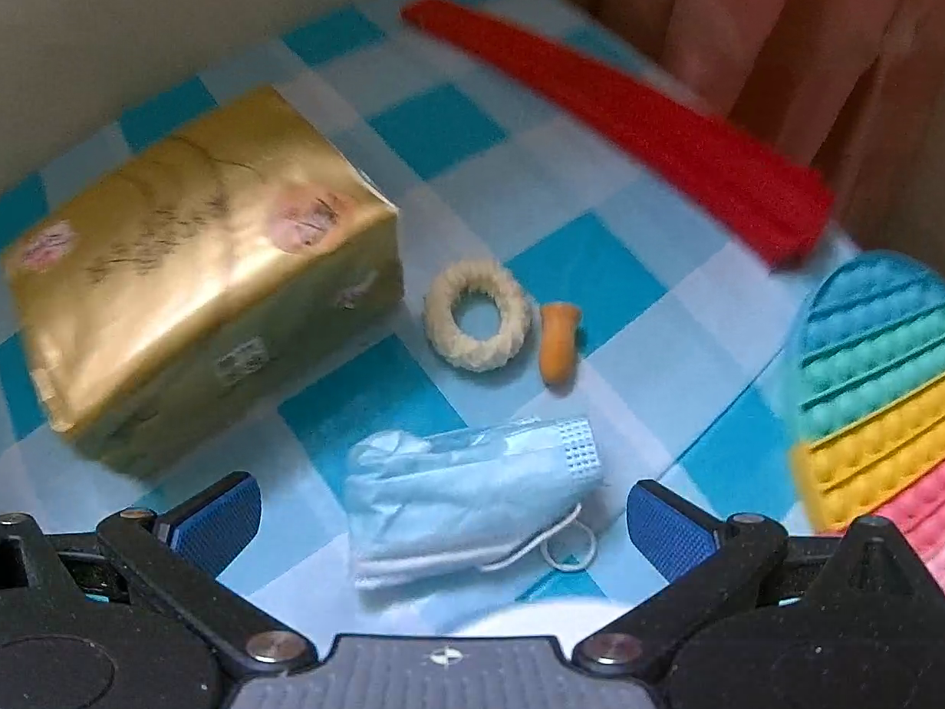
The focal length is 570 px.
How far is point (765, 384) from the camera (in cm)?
23.2
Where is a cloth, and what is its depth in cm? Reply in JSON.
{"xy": [485, 170], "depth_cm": 27.3}
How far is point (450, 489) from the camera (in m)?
0.177
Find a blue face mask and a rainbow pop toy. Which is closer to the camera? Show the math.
Blue face mask: at (463, 499), depth ≈ 17.6 cm
Rainbow pop toy: at (907, 413), depth ≈ 21.6 cm
Compare the depths: 17.6 < 21.6
Closer: blue face mask
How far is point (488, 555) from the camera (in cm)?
18.0
